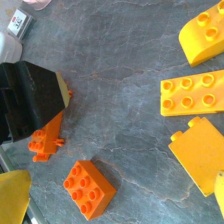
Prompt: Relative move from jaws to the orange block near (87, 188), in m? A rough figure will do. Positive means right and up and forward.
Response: -0.03, -0.07, +0.05

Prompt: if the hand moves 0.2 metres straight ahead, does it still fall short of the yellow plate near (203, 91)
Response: No.

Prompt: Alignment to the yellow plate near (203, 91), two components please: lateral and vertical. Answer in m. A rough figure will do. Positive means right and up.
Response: +0.06, +0.02

